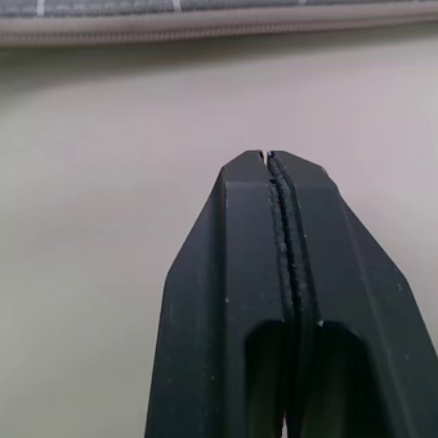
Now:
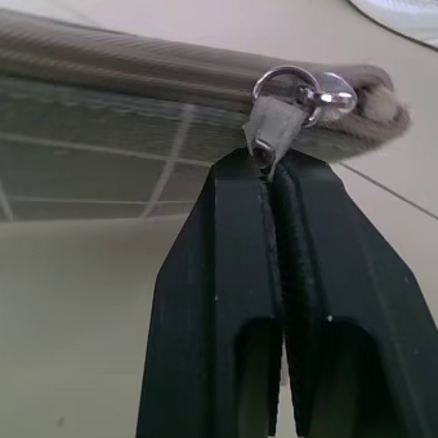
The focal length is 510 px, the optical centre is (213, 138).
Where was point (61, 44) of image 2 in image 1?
moved
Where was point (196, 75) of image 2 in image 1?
moved
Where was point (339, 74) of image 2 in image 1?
moved
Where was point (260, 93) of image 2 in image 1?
moved
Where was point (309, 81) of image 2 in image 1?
moved
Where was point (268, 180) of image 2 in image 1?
on the gripper
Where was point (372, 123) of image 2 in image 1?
moved
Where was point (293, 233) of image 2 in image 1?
on the gripper
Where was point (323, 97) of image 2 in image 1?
moved
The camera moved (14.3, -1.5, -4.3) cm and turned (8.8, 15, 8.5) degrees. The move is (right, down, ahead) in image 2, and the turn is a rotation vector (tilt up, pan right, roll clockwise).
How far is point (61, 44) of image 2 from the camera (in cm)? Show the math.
Same point in image 1: it moved, so can't triangulate
Depth by eye ~ 7.3 cm
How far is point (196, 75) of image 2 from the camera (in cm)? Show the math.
Same point in image 1: it moved, so can't triangulate
Depth by eye ~ 8.1 cm
